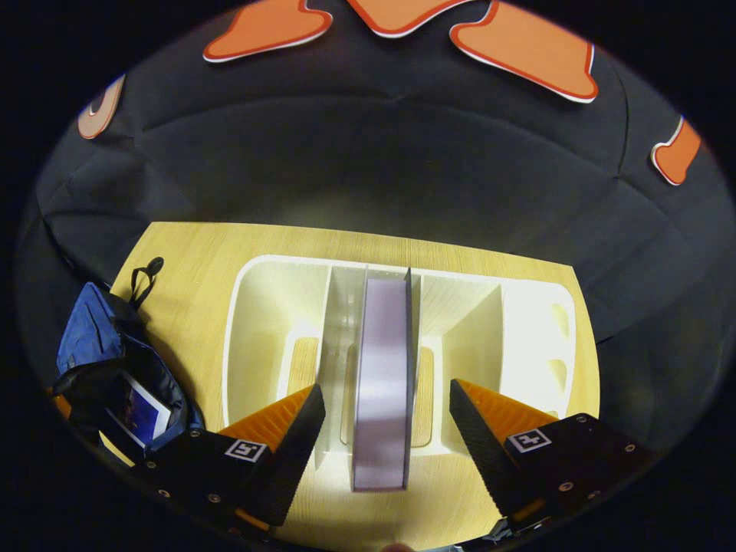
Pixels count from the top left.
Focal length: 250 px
### Looking at this photo, what's the depth of point (x=199, y=334)?
32.3 cm

### Tell me the distance from the viewpoint to the white bookshelf at pixel (x=267, y=307).
27.4 cm

### I wonder if point (x=203, y=358) is further away from the camera than point (x=189, y=225). (yes/no)
no

